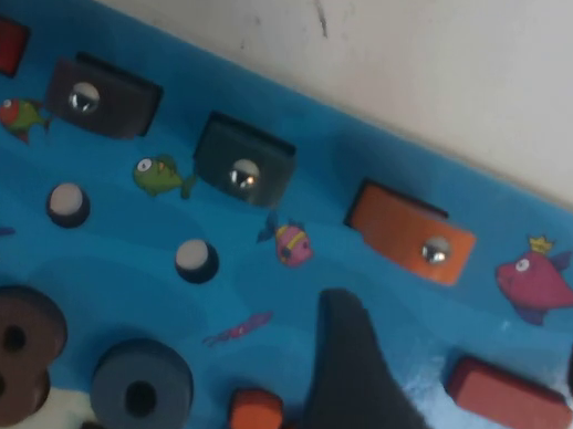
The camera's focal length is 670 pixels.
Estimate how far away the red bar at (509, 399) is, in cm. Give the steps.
True size ≈ 1.4 cm
Edge pixels: (500, 422), (518, 378)
Size in pixels = √((518 - 500)² + (422 - 378)²) = 48 px
Depth = focal length × true size / size in pixels = 670 × 1.4 / 48 = 19.5 cm
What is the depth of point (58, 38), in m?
0.184
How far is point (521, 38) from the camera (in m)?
0.181
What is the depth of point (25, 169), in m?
0.190
